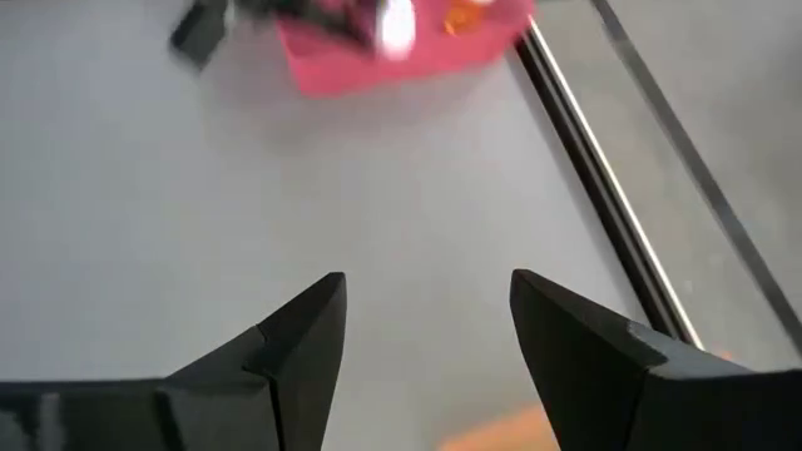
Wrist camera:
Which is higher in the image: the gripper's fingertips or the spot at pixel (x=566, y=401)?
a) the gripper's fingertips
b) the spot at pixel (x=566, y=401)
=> a) the gripper's fingertips
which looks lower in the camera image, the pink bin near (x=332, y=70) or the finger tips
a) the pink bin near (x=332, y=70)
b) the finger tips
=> b) the finger tips
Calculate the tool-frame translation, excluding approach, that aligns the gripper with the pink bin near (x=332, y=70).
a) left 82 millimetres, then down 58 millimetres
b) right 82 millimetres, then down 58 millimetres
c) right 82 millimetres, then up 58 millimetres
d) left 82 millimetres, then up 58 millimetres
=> d) left 82 millimetres, then up 58 millimetres
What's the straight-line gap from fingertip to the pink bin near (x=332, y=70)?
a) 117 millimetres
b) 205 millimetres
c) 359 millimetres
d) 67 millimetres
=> c) 359 millimetres
